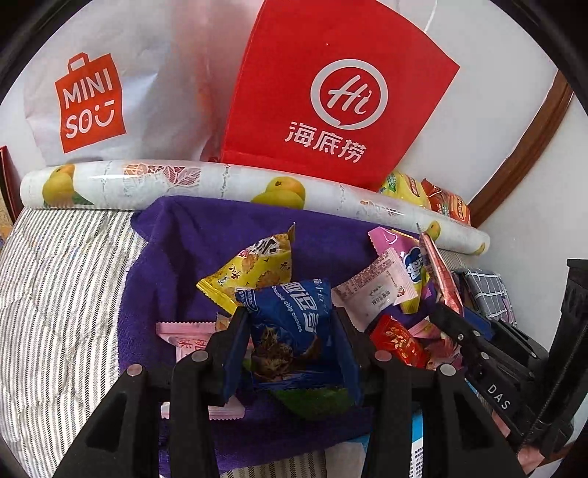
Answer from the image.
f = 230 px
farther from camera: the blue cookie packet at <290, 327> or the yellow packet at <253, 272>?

The yellow packet

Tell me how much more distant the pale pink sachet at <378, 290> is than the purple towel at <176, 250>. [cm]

3.1 centimeters

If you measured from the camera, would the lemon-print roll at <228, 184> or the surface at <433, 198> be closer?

The lemon-print roll at <228, 184>

